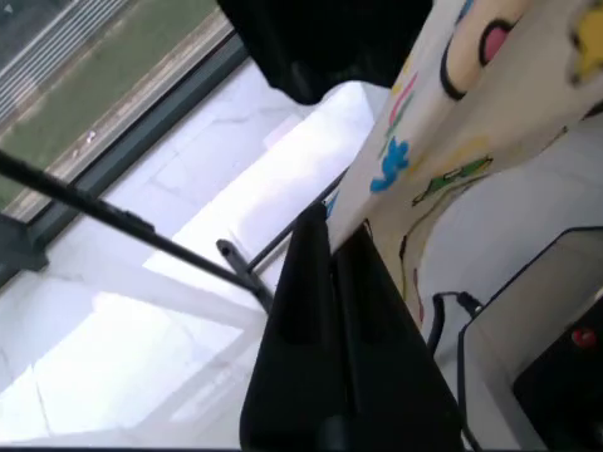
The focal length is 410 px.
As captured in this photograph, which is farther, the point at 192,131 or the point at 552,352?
the point at 192,131

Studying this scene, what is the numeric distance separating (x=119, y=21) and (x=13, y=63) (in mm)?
341

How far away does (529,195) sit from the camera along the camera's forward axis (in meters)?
0.98

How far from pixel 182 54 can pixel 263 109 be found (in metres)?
0.37

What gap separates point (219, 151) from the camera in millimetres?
1446

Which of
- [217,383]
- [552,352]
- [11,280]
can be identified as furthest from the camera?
[11,280]

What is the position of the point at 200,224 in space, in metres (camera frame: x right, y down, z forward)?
(-0.344, -0.005, 1.380)

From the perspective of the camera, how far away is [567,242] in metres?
0.73

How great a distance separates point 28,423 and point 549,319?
159.4cm

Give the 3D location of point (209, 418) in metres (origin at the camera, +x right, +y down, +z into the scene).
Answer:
(-0.254, 0.529, 1.107)

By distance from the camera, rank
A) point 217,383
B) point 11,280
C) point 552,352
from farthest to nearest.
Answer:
point 11,280 → point 217,383 → point 552,352

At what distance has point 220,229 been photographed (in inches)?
52.66

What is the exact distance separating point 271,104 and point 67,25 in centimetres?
66.5

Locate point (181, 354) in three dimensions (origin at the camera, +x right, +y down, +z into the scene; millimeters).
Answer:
(-359, 386, 1208)

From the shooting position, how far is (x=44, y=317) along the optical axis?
150.3 centimetres

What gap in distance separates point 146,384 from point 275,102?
1.00m

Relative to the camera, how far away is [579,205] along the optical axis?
93.3 cm

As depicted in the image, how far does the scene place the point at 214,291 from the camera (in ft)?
4.08

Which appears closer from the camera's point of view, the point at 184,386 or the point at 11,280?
the point at 184,386

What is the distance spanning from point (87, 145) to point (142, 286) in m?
0.60

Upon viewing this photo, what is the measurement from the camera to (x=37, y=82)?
127.0cm

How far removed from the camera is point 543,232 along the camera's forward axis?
942 millimetres
